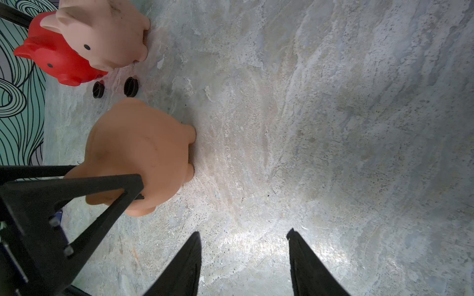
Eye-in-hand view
In the gripper frame, what is the left/right and up/down move toward the red piggy bank located at 45,47?
left 32.8 cm and up 10.1 cm

What forward advance puts the fingertips level with the red piggy bank located at 45,47?
24.9 cm

